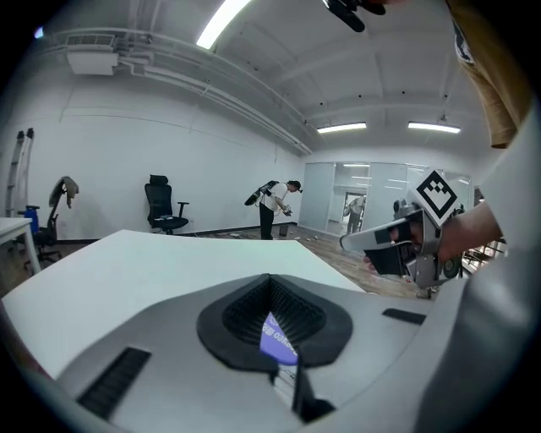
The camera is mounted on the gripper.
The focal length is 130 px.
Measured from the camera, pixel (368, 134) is 2.88 meters away.
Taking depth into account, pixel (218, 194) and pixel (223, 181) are 0.31 meters apart.
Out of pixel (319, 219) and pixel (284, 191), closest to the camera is pixel (284, 191).
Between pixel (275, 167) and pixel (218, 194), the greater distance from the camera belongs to pixel (275, 167).
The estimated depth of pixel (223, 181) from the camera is 2.62 meters.
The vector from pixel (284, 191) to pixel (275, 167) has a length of 1.63 meters.
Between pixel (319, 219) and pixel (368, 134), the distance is 3.16 meters.
